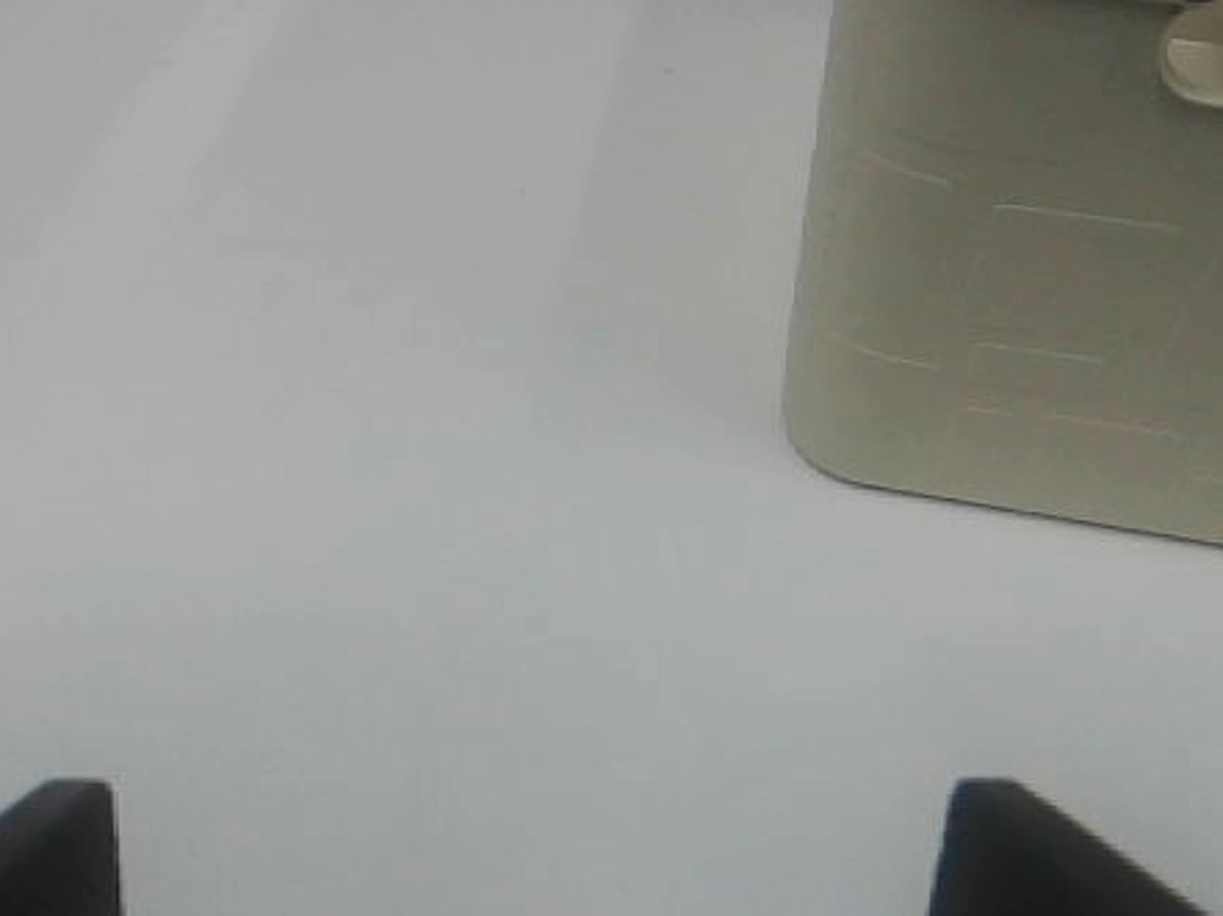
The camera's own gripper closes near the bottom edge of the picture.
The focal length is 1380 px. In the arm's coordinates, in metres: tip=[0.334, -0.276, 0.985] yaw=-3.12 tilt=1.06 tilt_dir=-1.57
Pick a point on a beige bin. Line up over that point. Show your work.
Beige bin: pixel (1080, 267)
Where the gripper would land: below the picture
Error right in the picture ≈ 0.157 m
Error up in the picture ≈ 0.235 m
Picture right, in the arm's axes = (cos(yaw), sin(yaw)) = (cos(-3.12), sin(-3.12)) = (-1.000, -0.022)
Picture up, in the arm's axes = (-sin(yaw), cos(yaw)) = (0.022, -1.000)
Move = error right × picture right + error up × picture up = 0.157 × (-1.000, -0.022) + 0.235 × (0.022, -1.000) = (-0.152, -0.238) m
Target = tip + move = (0.334, -0.276) + (-0.152, -0.238) = (0.182, -0.514) m
Length of the move = √((-0.152)² + (-0.238)²) = 0.282 m
Already lined up (within 0.02 m)? 0.282 ≥ 0.02, so no
